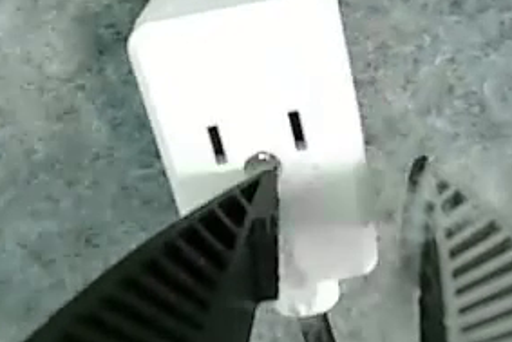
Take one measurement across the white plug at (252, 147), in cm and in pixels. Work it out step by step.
True size: about 3.1 cm
Edges: (163, 164), (360, 127)
Size in pixels = sqrt((360 - 163)^2 + (164 - 127)^2) = 200 px
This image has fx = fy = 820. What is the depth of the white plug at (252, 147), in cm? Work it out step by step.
Depth = focal length * true size / size in pixels = 820 * 3.1 / 200 = 12.7 cm
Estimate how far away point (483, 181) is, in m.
0.140
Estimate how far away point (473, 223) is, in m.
0.112
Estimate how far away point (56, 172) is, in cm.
14.2
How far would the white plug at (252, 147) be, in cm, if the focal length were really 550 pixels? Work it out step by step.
Depth = focal length * true size / size in pixels = 550 * 3.1 / 200 = 8.5 cm
